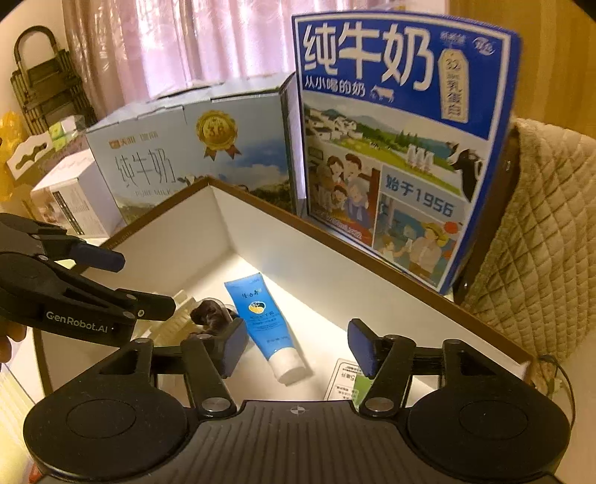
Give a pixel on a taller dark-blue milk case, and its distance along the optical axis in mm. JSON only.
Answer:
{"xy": [402, 141], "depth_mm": 225}

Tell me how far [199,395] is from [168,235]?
0.260 metres

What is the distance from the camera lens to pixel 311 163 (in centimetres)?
33.6

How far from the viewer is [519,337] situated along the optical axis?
42.0cm

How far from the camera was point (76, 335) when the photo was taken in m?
0.103

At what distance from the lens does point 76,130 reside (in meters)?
0.936

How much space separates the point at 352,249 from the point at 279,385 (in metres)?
0.146

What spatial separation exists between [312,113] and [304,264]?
172mm

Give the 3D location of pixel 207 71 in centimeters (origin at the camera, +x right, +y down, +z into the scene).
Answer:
(-41.5, -85.6, 102.2)

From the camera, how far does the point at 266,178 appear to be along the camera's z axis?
30.1 cm

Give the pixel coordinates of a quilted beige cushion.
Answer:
(543, 238)

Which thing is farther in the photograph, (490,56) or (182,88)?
(182,88)

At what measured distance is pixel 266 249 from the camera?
290mm

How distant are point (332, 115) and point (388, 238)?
0.495 ft

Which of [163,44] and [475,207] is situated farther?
[163,44]

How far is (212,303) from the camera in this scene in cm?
26.6

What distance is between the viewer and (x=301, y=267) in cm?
25.6

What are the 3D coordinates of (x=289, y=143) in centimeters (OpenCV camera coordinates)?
(-0.9, -11.8, 27.2)
